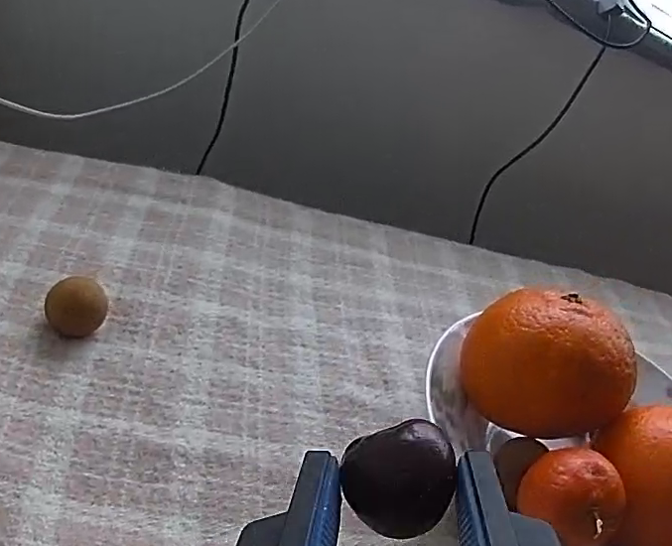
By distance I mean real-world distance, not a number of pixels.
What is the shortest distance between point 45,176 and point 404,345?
8.87 inches

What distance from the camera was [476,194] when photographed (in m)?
0.527

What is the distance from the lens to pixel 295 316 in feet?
0.976

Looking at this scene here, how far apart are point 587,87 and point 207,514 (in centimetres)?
46.0

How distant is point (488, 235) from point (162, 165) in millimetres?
298

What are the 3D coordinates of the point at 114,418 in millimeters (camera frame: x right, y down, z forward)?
(-84, 53, 215)

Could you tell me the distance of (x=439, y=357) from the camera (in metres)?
0.252

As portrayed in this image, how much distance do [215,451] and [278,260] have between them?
0.444 feet

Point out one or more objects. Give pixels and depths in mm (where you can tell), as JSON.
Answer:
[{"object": "dark red plum", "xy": [399, 477], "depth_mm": 109}, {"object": "mandarin", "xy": [571, 498], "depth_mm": 185}, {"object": "brown kiwi-like fruit", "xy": [76, 307], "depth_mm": 235}, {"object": "dark fruit", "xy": [519, 457]}, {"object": "floral plate", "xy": [445, 359], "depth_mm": 255}]

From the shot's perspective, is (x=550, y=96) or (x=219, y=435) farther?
(x=550, y=96)

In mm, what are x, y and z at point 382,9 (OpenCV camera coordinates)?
(32, -203, 439)

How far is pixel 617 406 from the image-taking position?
0.728ft

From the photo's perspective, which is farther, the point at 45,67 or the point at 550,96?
the point at 550,96

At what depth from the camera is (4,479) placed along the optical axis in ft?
0.578

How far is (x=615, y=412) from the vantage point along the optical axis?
22.3 centimetres

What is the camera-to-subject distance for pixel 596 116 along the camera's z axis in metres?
0.499

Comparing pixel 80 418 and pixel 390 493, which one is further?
pixel 80 418

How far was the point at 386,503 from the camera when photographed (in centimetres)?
10.9
